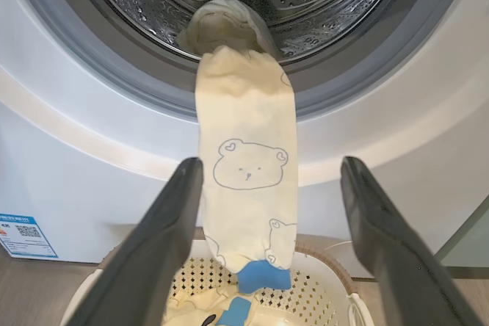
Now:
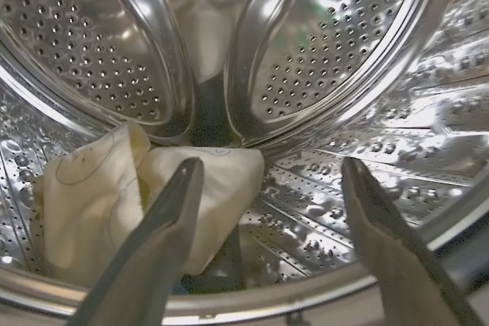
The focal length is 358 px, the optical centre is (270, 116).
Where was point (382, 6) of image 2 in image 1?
out of view
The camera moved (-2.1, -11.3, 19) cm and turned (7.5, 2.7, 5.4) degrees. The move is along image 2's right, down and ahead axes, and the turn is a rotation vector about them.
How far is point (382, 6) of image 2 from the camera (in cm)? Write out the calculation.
Same point in image 1: out of view, so can't triangulate
Estimated depth ≈ 40.0 cm
